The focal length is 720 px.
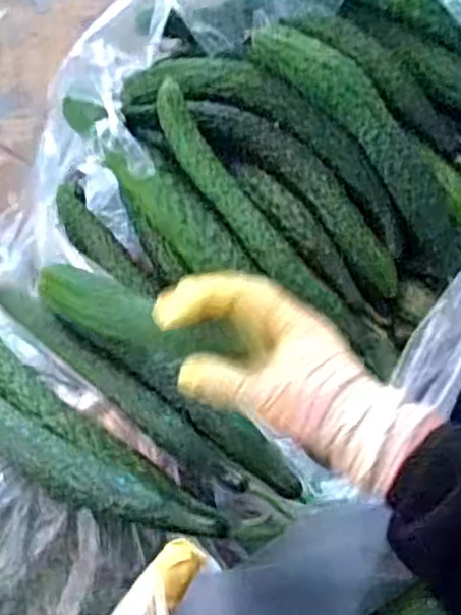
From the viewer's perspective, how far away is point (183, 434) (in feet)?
1.745

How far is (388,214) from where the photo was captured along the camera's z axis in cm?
64.7

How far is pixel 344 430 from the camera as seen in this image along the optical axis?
1.296 ft

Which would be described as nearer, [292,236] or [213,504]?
[213,504]

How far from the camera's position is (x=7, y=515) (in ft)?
1.630

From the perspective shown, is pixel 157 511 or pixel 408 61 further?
pixel 408 61

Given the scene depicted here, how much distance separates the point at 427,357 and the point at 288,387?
0.215 metres

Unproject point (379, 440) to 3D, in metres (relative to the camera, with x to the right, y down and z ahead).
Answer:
(0.080, 0.072, 0.387)

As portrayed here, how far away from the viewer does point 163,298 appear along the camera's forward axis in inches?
17.97

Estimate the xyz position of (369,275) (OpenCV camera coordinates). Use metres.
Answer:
(0.121, -0.027, 0.635)

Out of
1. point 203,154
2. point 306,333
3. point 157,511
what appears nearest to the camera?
point 306,333

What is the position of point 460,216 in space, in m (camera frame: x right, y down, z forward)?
(0.198, -0.078, 0.638)

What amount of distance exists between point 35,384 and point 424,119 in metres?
0.400

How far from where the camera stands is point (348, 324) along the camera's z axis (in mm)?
588

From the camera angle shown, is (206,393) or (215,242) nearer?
(206,393)

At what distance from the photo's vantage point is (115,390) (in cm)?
55.4

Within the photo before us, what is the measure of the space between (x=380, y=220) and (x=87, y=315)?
274 millimetres

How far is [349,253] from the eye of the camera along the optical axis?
2.097 feet

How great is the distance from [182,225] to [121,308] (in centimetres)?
9.8

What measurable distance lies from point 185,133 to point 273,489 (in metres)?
0.302

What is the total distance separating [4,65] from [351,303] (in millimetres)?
788

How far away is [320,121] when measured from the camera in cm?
64.9

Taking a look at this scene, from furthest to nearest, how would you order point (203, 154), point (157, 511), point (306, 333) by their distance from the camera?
point (203, 154) → point (157, 511) → point (306, 333)
